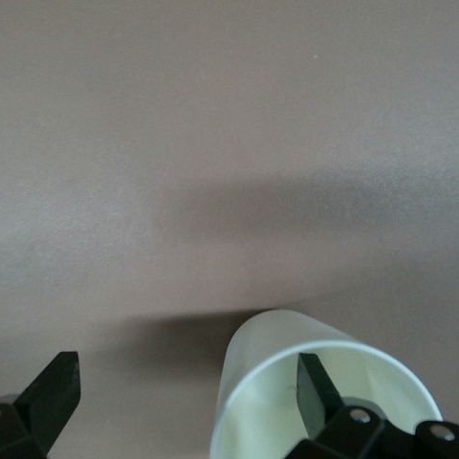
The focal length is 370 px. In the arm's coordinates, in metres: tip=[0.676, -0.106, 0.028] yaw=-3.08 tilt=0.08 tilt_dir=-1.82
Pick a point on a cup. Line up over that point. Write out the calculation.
Cup: at (258, 425)
Going straight down, the gripper lands at: (190, 349)
Gap right in the picture ≈ 0.034 m
Gap up in the picture ≈ -0.037 m
Picture right, in the arm's axes = (cos(yaw), sin(yaw)) = (cos(-3.08), sin(-3.08)) = (-0.998, -0.062)
Picture up, in the arm's axes = (-sin(yaw), cos(yaw)) = (0.062, -0.998)
Move = gap right × picture right + gap up × picture up = 0.034 × (-0.998, -0.062) + (-0.037) × (0.062, -0.998) = (-0.036, 0.035) m
Target = tip + move = (0.676, -0.106) + (-0.036, 0.035) = (0.640, -0.071) m
Distance to move = √((-0.036)² + 0.035²) = 0.050 m
Lined up before moving (within 0.02 m)? 0.050 ≥ 0.02, so no
